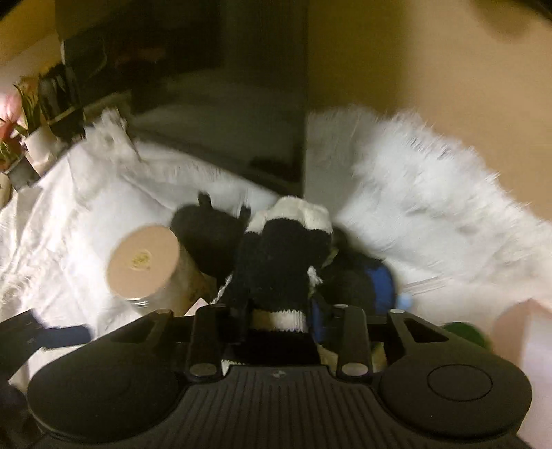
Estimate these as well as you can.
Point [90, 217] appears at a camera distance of 32.4 cm.
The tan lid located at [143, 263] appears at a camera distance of 18.9 cm.
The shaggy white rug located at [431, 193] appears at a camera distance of 21.4 cm.
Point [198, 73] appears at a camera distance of 20.1 cm.
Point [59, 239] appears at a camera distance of 33.9 cm.
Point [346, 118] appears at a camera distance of 24.5 cm.
